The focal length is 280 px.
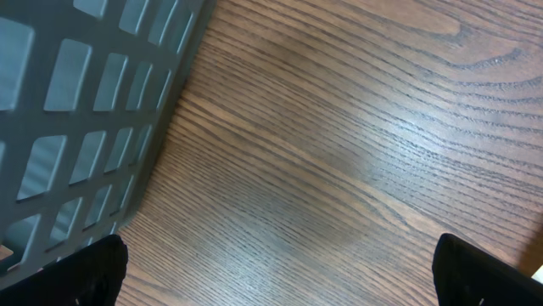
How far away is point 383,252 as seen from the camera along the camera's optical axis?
0.678 feet

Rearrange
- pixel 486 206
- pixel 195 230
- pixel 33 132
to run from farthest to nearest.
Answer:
pixel 195 230 → pixel 486 206 → pixel 33 132

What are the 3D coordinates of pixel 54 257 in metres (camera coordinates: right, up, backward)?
(-0.125, -0.059, -0.156)

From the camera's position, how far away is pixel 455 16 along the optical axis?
0.183 m

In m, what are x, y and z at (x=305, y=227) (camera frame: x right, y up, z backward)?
(0.026, -0.057, -0.215)

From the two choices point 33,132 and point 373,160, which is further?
point 373,160

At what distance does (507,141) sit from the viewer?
18.5cm

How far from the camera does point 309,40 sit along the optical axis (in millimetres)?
202

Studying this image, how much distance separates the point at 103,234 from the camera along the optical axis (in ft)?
0.656

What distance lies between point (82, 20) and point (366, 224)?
0.205m

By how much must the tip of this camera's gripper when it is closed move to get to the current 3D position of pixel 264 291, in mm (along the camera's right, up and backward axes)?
(-6, -80, -132)

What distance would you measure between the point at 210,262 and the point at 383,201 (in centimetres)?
14.9

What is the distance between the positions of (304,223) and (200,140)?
106mm

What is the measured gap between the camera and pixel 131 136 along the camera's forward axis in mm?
184

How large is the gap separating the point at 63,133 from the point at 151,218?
133 millimetres

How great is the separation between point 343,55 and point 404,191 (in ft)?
0.355

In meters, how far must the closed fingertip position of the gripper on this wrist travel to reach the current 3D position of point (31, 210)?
0.115

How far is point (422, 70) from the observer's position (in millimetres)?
190

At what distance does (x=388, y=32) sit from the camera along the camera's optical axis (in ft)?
0.629

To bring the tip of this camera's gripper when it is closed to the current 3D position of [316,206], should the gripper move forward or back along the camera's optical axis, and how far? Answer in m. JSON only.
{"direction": "forward", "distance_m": 0.117}

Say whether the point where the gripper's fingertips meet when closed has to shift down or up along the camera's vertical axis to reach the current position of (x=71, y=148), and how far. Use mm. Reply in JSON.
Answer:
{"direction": "up", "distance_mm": 36}

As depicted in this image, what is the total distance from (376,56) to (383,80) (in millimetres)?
18

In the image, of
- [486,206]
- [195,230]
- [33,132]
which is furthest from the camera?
[195,230]

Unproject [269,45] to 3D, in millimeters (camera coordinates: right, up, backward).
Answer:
(-3, 81, -207)

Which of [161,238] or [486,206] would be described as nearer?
[486,206]

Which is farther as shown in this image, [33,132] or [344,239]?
[344,239]

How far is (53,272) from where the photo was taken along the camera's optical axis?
0.072 metres
